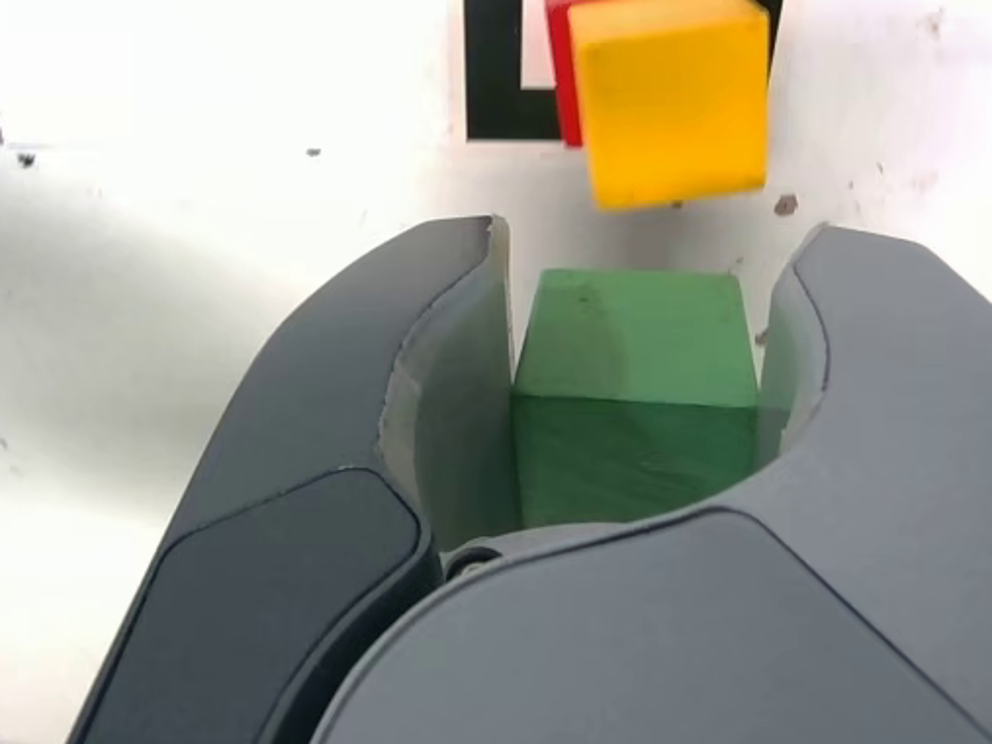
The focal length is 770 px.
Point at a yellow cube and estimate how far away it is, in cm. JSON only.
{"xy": [672, 63], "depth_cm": 16.3}
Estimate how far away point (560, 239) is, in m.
0.276
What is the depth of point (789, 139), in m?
0.254
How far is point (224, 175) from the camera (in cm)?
26.6
